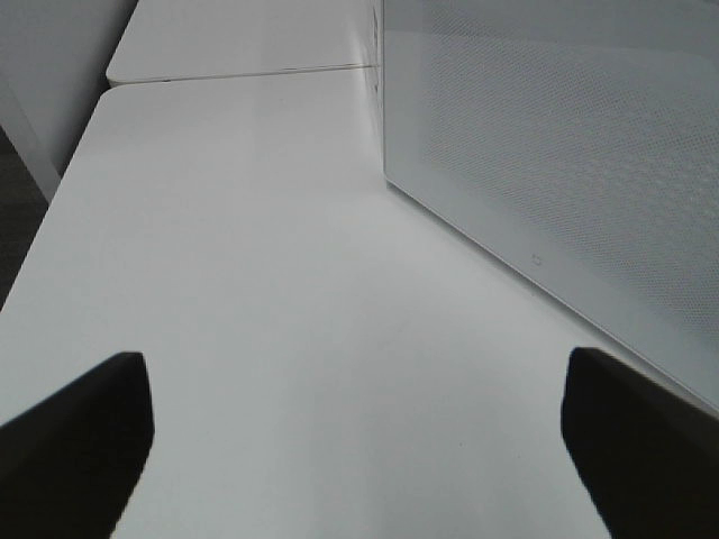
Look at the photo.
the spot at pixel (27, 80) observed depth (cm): 55.4
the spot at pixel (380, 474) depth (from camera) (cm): 34.5
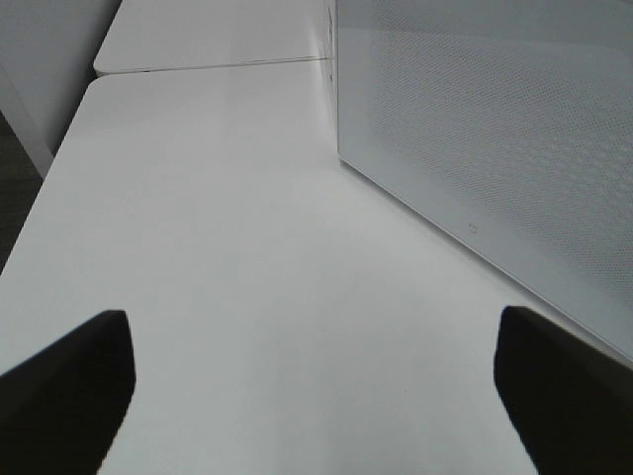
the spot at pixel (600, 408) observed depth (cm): 8.2
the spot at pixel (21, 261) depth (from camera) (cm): 46.1
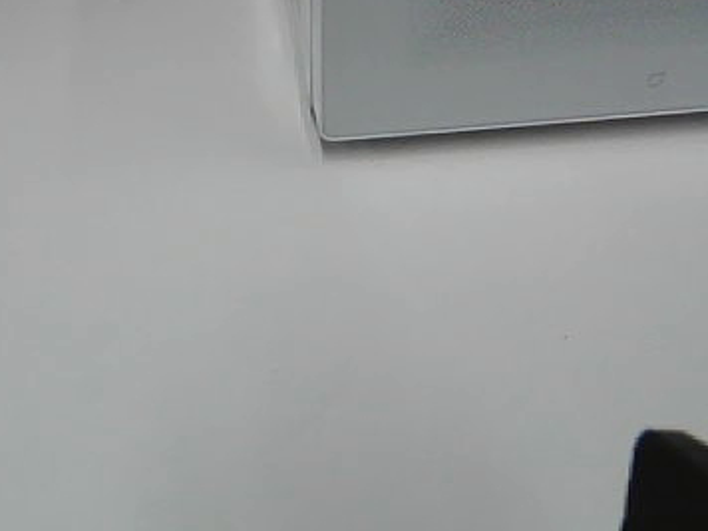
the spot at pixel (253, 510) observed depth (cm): 38.4
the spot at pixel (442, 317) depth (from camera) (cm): 45.0
